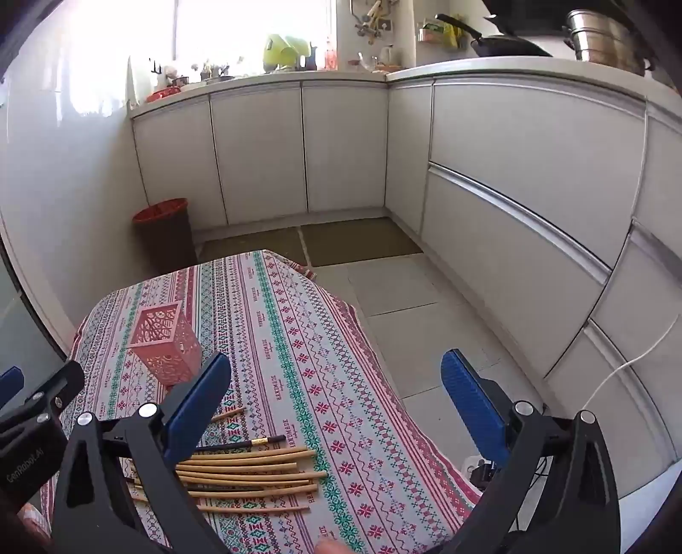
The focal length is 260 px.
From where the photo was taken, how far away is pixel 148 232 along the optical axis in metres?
0.839

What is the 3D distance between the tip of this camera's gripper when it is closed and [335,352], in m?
0.258

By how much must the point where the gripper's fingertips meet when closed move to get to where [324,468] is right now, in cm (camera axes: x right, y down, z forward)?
(-1.5, 17.2, 11.0)

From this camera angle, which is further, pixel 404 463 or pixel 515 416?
pixel 404 463

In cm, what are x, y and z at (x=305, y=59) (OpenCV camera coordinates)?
(-18.9, -136.4, 117.7)

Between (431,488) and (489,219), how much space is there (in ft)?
2.155

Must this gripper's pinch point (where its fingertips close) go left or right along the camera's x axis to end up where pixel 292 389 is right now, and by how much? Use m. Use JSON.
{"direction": "left", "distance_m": 0.061}

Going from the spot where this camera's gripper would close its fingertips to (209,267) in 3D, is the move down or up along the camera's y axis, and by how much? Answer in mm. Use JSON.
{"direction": "up", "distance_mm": 70}

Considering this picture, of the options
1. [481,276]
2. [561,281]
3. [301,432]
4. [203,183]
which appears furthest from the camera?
[203,183]

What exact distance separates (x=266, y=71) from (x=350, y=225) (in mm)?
1157

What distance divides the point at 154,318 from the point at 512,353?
858mm

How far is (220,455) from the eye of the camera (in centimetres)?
23.9

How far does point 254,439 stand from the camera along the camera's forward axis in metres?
0.263

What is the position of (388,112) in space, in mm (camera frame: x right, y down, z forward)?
(247, -799, 1036)

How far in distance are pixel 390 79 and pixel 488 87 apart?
610 mm

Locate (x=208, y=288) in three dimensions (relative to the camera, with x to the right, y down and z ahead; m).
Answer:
(-0.265, 0.013, 0.498)

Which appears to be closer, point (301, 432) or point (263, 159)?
point (301, 432)

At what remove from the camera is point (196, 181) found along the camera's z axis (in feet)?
3.368

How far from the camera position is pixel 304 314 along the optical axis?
0.446 m

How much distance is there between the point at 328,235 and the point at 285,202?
268mm

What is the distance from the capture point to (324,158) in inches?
44.21

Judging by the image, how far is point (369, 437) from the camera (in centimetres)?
27.0

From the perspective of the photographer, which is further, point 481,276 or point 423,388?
point 481,276

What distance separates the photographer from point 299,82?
2.892 ft

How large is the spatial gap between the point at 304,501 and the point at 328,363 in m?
0.197

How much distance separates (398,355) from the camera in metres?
0.686

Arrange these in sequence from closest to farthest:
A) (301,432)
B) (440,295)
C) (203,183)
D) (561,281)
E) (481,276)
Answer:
(301,432) < (561,281) < (481,276) < (440,295) < (203,183)
